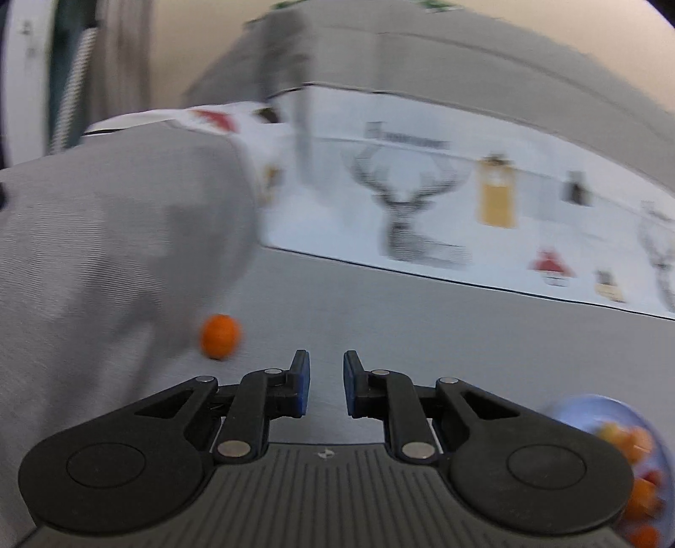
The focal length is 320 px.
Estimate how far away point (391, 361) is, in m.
0.27
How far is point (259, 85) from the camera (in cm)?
51.8
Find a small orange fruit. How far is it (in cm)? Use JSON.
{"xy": [220, 336], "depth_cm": 23.9}
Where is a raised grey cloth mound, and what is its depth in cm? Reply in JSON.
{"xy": [106, 253], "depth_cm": 14.6}
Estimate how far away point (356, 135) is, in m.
0.46
